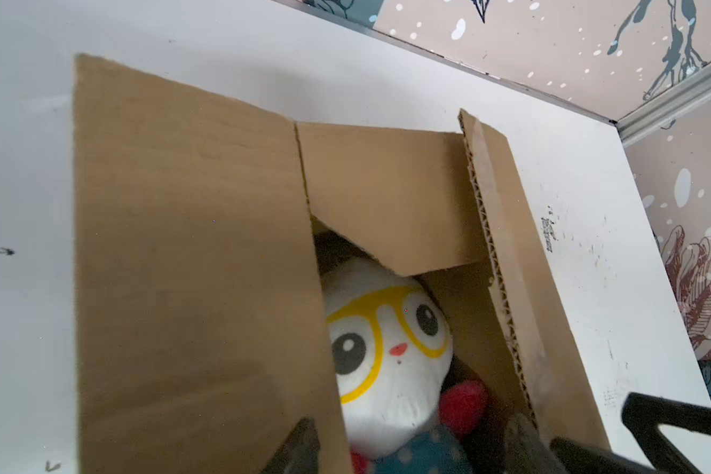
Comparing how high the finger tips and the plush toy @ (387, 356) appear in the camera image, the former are lower.
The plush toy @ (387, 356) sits 10 centimeters from the gripper's fingertips.
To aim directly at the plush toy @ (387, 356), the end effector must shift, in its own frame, down.
